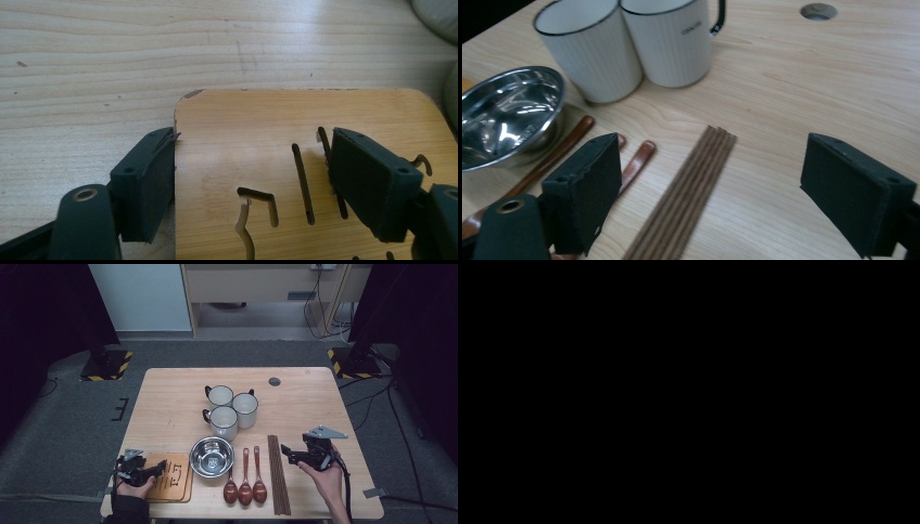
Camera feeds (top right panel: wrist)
> checking depth order, the surface at (646, 116) or the chopsticks at (689, 189) nearer the camera?
The chopsticks at (689, 189)
> I need to know: is the surface at (522, 127) over 0.4 meters from the camera?
No
> Quick one: depth of the surface at (841, 78)?
Around 0.257 meters
> What's the range from the camera to the surface at (726, 131)?
Around 0.233 meters
